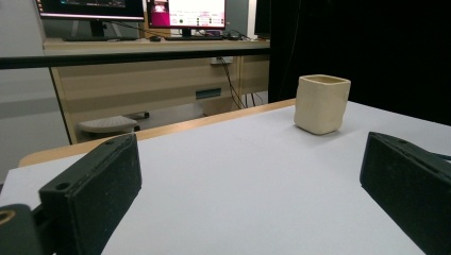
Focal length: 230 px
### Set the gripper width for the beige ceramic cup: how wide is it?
3.8 inches

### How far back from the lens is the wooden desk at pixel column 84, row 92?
49.8 inches

